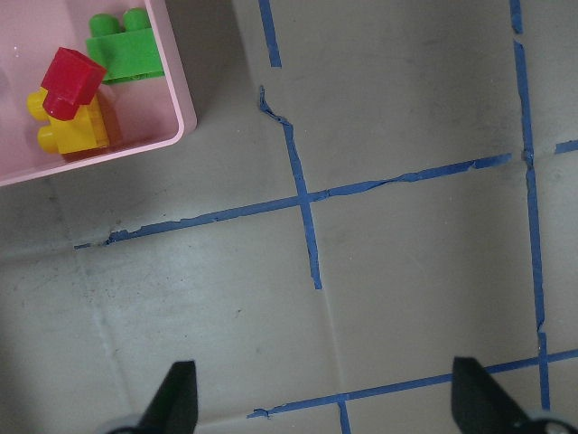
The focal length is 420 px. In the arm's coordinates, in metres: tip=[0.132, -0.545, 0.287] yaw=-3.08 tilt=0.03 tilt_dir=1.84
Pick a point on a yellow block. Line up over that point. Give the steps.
Yellow block: pixel (83, 133)
Where the gripper would land: (300, 231)
Offset right in the picture ≈ -0.202 m
Offset up in the picture ≈ 0.107 m
Picture right, in the arm's axes = (cos(yaw), sin(yaw)) = (cos(-3.08), sin(-3.08)) = (-0.998, -0.062)
Picture up, in the arm's axes = (-sin(yaw), cos(yaw)) = (0.062, -0.998)
Move = offset right × picture right + offset up × picture up = -0.202 × (-0.998, -0.062) + 0.107 × (0.062, -0.998) = (0.208, -0.094) m
New position = tip + move = (0.132, -0.545) + (0.208, -0.094) = (0.340, -0.639) m
Distance to move = √(0.208² + (-0.094)²) = 0.228 m
Lined up already (within 0.02 m)? 0.228 ≥ 0.02, so no
